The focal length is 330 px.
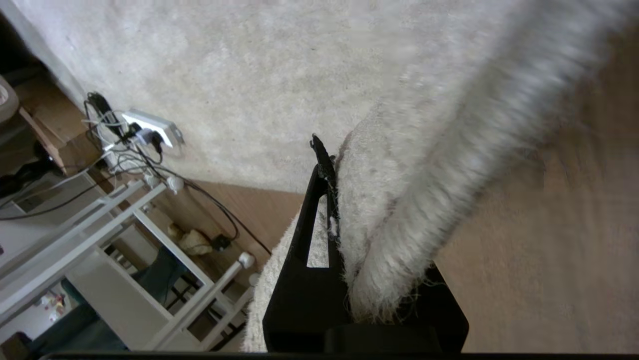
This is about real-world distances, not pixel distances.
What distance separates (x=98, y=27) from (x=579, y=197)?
826 mm

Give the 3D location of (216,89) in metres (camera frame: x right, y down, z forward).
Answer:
(-0.174, -0.161, 0.539)

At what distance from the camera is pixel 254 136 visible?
1.865 feet

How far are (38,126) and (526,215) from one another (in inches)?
54.61

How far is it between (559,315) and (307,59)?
45.0cm

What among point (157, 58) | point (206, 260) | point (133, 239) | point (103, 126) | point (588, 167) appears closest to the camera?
point (588, 167)

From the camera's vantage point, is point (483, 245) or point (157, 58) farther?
point (157, 58)

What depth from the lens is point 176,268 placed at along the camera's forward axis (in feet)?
4.653

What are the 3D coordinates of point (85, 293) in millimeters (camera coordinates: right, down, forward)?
(-859, 387, 1175)

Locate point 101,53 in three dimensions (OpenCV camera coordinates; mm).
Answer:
(-489, -294, 715)

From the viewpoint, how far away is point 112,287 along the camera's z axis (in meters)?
1.216

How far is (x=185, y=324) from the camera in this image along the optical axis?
962 millimetres

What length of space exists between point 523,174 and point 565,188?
0.118 feet

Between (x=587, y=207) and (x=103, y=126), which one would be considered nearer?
(x=587, y=207)

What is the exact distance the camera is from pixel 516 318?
47.2cm

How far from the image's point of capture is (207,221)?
1.146 m

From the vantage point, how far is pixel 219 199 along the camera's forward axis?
91.4cm

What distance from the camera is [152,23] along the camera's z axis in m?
0.520

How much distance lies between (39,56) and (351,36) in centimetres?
114.1

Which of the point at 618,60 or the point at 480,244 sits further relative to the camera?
the point at 480,244

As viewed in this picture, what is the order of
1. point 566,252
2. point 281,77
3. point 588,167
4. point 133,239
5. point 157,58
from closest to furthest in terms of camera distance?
1. point 588,167
2. point 566,252
3. point 281,77
4. point 157,58
5. point 133,239

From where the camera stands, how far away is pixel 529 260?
384 mm

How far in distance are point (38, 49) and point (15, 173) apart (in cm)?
104.3
